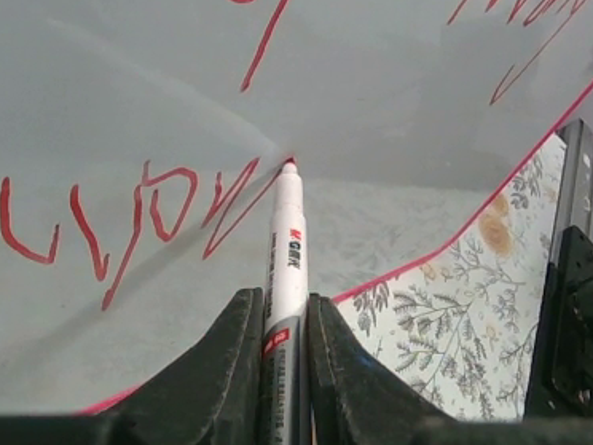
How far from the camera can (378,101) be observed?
205 millimetres

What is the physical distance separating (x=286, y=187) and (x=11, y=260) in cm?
7.3

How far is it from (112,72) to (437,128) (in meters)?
0.166

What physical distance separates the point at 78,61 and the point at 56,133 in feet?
0.058

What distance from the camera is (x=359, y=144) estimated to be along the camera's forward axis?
22.2 centimetres

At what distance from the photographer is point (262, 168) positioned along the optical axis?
190 mm

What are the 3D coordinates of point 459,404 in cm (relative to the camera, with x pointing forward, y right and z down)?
(39.5, 10.4, 11.5)

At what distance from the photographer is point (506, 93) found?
278mm

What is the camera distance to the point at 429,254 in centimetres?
42.8

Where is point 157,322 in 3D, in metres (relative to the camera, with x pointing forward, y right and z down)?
(0.229, -0.051, 0.037)

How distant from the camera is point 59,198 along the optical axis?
5.56 inches

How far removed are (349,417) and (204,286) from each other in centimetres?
16.2

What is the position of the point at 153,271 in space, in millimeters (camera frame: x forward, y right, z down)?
(197, -45, 16)

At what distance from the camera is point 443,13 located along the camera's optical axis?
189 mm

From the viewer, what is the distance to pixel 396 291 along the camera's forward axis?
1.337 ft

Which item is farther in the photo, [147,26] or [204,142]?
[204,142]

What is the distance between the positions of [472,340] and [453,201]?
4.68 inches

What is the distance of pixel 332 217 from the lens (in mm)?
261

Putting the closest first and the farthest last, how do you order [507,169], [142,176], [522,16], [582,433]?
[582,433] → [142,176] → [522,16] → [507,169]

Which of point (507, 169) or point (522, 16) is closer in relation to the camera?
point (522, 16)

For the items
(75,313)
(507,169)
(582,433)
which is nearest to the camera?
(582,433)

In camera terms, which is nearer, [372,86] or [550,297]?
[372,86]

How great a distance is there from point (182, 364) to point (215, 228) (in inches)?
4.20
